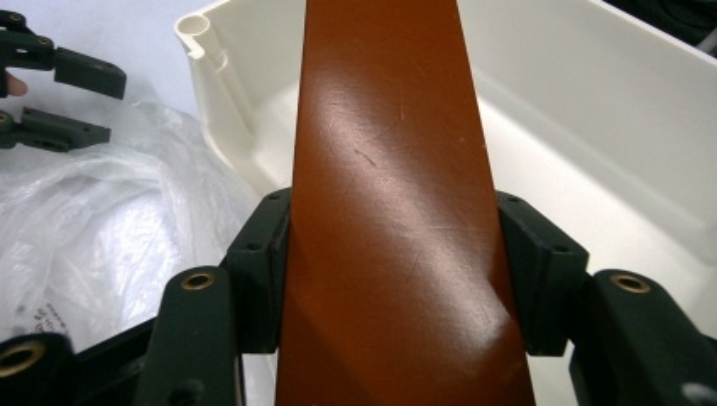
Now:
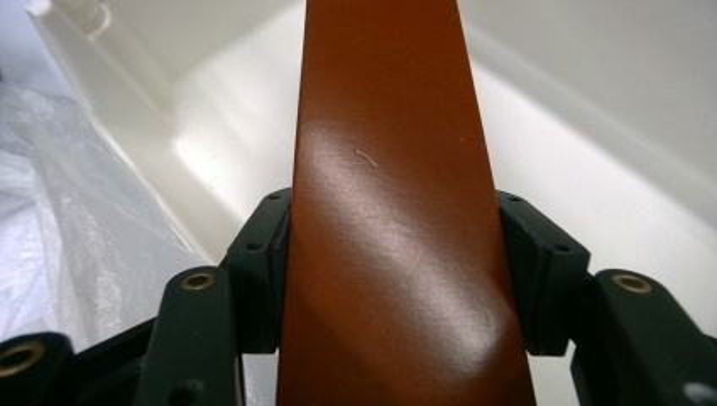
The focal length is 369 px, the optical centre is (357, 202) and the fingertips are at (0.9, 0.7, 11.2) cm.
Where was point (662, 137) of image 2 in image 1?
[644, 174]
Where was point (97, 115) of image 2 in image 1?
[210, 129]
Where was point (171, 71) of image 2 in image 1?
[255, 102]
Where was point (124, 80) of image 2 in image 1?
[230, 105]
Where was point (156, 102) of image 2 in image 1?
[244, 123]
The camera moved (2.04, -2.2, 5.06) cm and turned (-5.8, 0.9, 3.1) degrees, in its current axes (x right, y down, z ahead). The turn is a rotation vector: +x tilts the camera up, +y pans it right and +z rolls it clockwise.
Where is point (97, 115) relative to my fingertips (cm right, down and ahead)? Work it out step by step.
Same point in image 1: (210, 129)
Lens distortion: small
With the camera's turn undone = (210, 129) rotated by (5.8, -0.9, -3.1) degrees = (195, 97)
Shift in x = 195 - 97 = 98 px
Pixels from centre = 195 - 357 = -162 px
Depth = (focal length * move right - pixels from centre * move ahead) / shift = (369 * 2.04 - (-162) * 5.06) / 98 = (752.76 - (-819.72)) / 98 = 1572.48 / 98 = 16.0 cm
Right of the camera = (x - centre x) * depth / focal length = (97 - 357) * 16.0 / 369 = -11.3 cm
Down from the camera = (y - centre y) * depth / focal length = (115 - 202) * 16.0 / 369 = -3.8 cm
Offset = (right, down, depth) - fingertips = (-11.3, -3.8, 16.0) - (0.9, 0.7, 11.2) = (-12.2, -4.5, 4.8) cm
Between the fingers? no
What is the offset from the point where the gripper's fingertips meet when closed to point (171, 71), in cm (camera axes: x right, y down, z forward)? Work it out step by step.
Same point in image 1: (255, 102)
Lens distortion: small
With the camera's turn undone = (255, 102) rotated by (5.8, -0.9, -3.1) degrees = (239, 66)
Shift in x = 239 - 171 = 68 px
Pixels from centre = 239 - 357 = -118 px
Depth = (focal length * move right - pixels from centre * move ahead) / shift = (369 * 2.04 - (-118) * 5.06) / 68 = (752.76 - (-597.08)) / 68 = 1349.84 / 68 = 19.9 cm
Right of the camera = (x - centre x) * depth / focal length = (171 - 357) * 19.9 / 369 = -10.0 cm
Down from the camera = (y - centre y) * depth / focal length = (71 - 202) * 19.9 / 369 = -7.1 cm
Offset = (right, down, depth) - fingertips = (-10.0, -7.1, 19.9) - (0.9, 0.7, 11.2) = (-10.9, -7.8, 8.7) cm
Between the fingers? no
